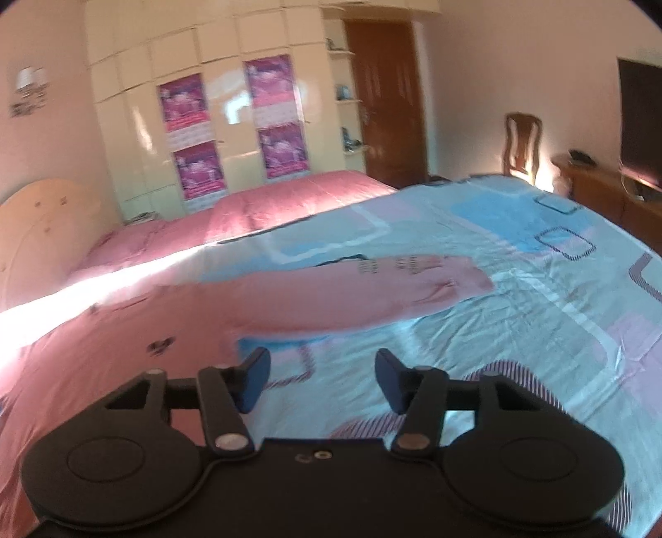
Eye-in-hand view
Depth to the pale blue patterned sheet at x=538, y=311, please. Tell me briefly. Around 0.32 meters.
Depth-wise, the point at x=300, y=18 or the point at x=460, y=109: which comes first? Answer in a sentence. I'd say the point at x=300, y=18.
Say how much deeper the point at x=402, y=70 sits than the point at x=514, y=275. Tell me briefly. Close to 2.15 meters.
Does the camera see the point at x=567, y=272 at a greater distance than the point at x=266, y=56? no
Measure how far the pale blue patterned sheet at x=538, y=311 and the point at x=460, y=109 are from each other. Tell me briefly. About 2.81 meters apart.
